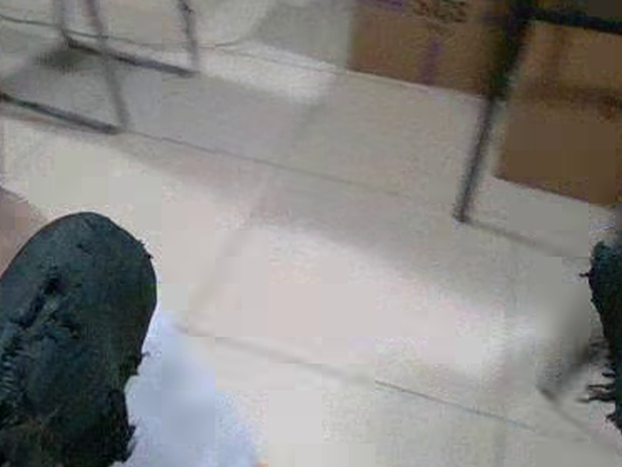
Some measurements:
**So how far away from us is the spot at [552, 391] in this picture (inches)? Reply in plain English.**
The estimated depth of the spot at [552, 391] from the camera is 42.9 inches.

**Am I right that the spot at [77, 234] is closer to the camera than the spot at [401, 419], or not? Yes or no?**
yes

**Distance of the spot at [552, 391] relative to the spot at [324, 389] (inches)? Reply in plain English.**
Measured in 3D, the distance from the spot at [324, 389] to the spot at [552, 391] is 14.4 inches.

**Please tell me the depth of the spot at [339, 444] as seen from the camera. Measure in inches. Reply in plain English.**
Seen from the camera, the spot at [339, 444] lies at a depth of 39.7 inches.

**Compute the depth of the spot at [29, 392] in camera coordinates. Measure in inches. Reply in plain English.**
The depth at the spot at [29, 392] is 2.6 inches.

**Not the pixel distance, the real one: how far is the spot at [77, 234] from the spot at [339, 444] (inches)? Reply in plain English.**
distance from the spot at [77, 234] to the spot at [339, 444] is roughly 38.3 inches

